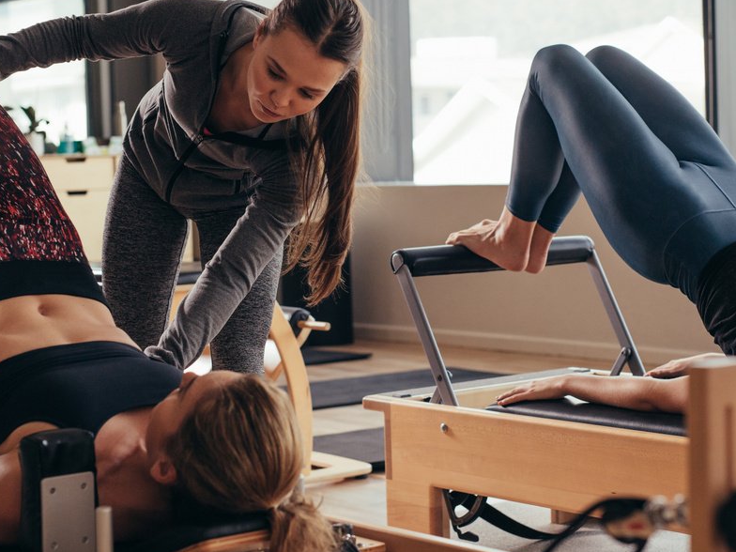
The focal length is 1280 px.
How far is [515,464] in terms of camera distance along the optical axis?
228 centimetres

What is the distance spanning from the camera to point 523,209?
2.70 metres

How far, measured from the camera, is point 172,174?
219 cm

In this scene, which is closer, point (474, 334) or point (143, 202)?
point (143, 202)

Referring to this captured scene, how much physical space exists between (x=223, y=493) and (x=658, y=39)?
169 inches

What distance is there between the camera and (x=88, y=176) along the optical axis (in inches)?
244

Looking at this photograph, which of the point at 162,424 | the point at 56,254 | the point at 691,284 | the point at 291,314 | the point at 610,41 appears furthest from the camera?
the point at 610,41

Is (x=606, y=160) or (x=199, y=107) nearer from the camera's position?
(x=199, y=107)

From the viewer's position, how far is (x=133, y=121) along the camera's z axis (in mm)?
2286

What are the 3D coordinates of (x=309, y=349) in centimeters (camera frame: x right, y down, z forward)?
(-27, 34, 595)

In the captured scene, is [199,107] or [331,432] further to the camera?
[331,432]

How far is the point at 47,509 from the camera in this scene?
1.45 m

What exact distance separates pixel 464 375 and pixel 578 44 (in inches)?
69.8

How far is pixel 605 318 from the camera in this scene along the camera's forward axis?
5.28 metres

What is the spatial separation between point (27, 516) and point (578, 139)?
1477mm

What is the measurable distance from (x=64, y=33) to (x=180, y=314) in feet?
1.67

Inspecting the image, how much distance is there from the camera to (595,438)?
2.14m

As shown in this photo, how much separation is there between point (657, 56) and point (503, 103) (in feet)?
3.04

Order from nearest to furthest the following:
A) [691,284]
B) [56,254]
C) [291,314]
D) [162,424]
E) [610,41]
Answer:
[162,424]
[56,254]
[691,284]
[291,314]
[610,41]

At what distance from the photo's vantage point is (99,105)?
6589mm

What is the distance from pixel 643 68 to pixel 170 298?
46.3 inches

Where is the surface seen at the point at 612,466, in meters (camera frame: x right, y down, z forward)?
(0.41, 0.32, 2.12)

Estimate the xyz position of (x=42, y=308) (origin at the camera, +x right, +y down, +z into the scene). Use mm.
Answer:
(-475, 48, 1899)
